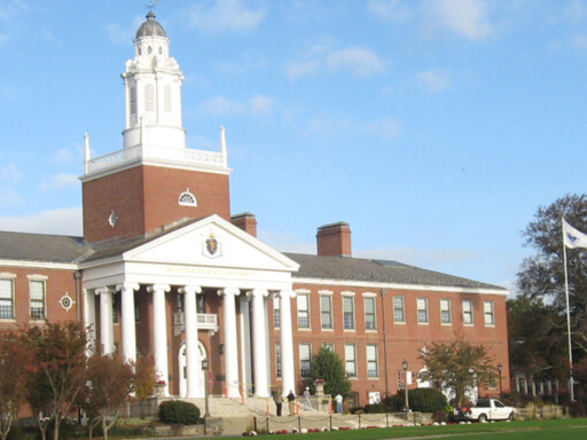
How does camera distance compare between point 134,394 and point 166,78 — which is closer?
point 134,394

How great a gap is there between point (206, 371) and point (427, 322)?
24.6m

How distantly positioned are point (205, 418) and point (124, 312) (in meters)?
8.10

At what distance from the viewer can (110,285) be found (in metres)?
59.2

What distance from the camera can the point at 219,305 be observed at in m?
64.0

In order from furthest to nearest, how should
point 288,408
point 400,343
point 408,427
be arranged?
point 400,343
point 288,408
point 408,427

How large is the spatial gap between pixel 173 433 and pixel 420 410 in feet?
56.5

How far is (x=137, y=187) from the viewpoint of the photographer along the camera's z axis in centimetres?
6226

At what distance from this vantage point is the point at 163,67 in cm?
6447

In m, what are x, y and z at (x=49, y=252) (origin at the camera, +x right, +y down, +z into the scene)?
(-11.63, 1.56, 61.27)

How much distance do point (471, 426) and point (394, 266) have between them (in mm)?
29960

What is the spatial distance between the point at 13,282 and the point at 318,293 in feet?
59.7

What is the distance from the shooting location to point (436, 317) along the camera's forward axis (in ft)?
249

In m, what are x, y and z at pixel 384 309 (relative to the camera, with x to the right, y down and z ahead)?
(5.12, 5.07, 73.10)

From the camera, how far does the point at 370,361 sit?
72.2 meters

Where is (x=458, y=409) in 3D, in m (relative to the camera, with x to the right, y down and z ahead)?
(7.89, 9.11, 62.46)

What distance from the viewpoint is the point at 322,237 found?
7936 centimetres

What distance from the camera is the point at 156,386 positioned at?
5536cm

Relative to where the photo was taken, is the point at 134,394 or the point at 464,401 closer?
the point at 134,394

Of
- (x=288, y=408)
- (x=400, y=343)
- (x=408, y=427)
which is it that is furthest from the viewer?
(x=400, y=343)

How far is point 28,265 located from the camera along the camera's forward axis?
5896cm

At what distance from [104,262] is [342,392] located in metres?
16.1
